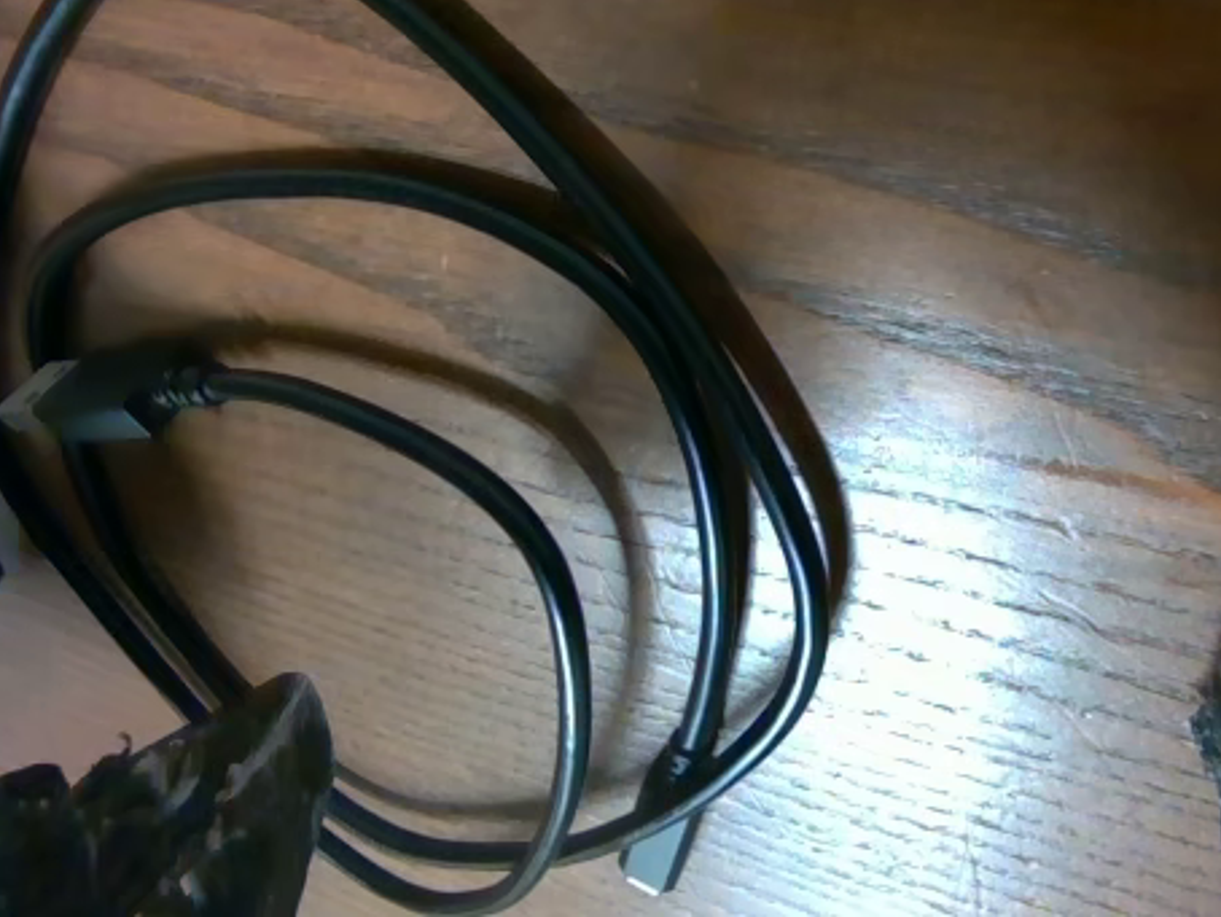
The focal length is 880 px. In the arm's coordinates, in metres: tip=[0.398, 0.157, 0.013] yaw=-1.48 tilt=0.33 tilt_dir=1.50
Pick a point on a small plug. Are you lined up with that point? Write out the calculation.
Small plug: pixel (100, 396)
Spot straight below the gripper: (791, 646)
Gap right in the image: about -0.100 m
Gap up in the image: about 0.025 m
Image right, in the arm's axes = (cos(yaw), sin(yaw)) = (cos(-1.48), sin(-1.48)) = (0.091, -0.996)
Image up, in the arm's axes = (-sin(yaw), cos(yaw)) = (0.996, 0.091)
Move = gap right * image right + gap up * image up = -0.100 * (0.091, -0.996) + 0.025 * (0.996, 0.091) = (0.016, 0.102) m
New position = tip + move = (0.398, 0.157) + (0.016, 0.102) = (0.414, 0.259) m
Distance to move = sqrt(0.016^2 + 0.102^2) = 0.103 m
Lined up (within 0.02 m)? 0.103 >= 0.02, so no
